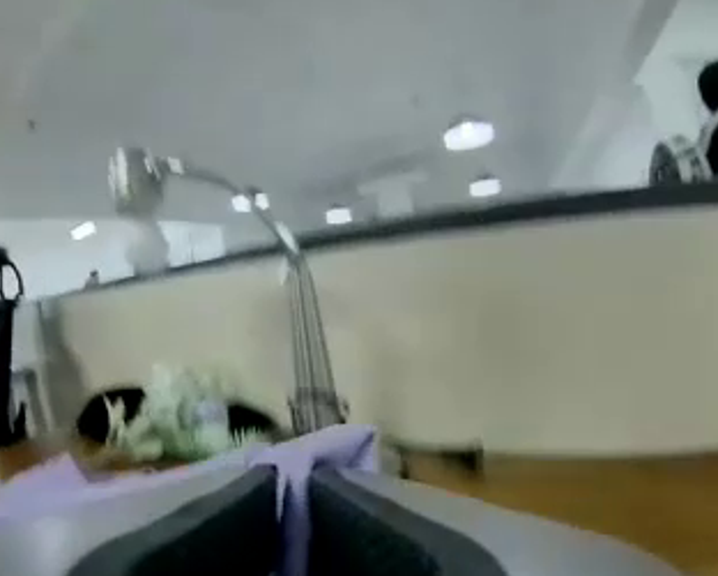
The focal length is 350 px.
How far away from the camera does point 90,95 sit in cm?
272.9

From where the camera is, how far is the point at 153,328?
22.92 inches

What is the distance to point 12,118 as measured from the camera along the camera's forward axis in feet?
7.39

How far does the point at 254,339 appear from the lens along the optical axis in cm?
48.1

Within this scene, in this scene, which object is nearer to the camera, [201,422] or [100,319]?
[201,422]

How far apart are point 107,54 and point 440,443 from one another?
4.04m

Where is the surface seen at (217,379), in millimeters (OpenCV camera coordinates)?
(-200, 131, 456)

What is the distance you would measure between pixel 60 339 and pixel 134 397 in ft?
2.18

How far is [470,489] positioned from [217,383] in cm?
34.1

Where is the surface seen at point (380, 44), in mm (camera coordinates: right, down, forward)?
(302, -2529, 3249)

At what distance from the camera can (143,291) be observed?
590 millimetres

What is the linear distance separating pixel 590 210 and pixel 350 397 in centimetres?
33.6

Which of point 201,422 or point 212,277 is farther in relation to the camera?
point 212,277

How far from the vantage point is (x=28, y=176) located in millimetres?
2816

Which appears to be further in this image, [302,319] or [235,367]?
[235,367]

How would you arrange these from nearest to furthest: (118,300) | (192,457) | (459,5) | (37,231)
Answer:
(192,457), (118,300), (459,5), (37,231)

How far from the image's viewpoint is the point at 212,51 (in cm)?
289.9

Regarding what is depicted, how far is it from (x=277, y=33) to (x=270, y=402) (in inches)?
142.64

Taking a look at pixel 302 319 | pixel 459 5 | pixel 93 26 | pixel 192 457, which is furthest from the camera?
pixel 459 5

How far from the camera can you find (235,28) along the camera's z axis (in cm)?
270.0

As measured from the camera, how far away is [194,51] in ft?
9.29

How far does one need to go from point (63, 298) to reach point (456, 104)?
14.838 feet

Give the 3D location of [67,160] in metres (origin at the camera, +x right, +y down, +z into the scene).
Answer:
(-3.396, -1.581, 3.113)
